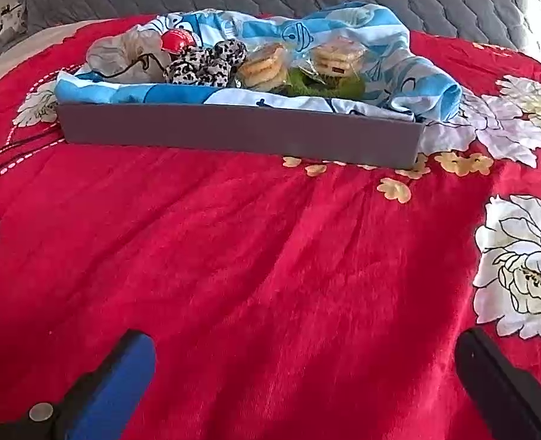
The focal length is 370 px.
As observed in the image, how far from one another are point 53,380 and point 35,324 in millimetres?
37

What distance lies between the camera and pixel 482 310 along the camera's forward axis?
0.500ft

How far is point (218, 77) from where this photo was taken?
29.4cm

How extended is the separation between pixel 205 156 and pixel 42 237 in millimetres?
127

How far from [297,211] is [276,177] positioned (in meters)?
0.04

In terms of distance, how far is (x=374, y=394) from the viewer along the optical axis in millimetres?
129

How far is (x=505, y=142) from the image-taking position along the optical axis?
250mm

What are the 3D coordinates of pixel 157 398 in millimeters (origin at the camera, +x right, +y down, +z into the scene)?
(-49, 74, 136)

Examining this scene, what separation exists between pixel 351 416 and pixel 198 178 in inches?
6.80

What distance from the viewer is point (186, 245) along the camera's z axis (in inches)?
7.72

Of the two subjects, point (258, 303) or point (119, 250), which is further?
point (119, 250)

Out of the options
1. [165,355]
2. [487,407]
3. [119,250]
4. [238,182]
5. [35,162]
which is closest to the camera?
[487,407]

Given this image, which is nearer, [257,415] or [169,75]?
[257,415]

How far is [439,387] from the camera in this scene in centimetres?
12.8

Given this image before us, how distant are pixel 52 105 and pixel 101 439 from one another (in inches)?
14.38

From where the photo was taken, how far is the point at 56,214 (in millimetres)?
219

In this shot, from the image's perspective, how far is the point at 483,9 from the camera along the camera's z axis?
1.654 ft

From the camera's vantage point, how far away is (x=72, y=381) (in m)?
0.14

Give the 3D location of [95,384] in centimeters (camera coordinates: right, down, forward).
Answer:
(-4.6, 4.1, 7.9)

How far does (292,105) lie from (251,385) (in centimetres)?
18.0

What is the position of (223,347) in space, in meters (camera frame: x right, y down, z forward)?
(-0.021, 0.055, 0.153)

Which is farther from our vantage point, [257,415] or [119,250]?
[119,250]

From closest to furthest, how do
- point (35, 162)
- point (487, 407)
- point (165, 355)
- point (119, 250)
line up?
point (487, 407) < point (165, 355) < point (119, 250) < point (35, 162)
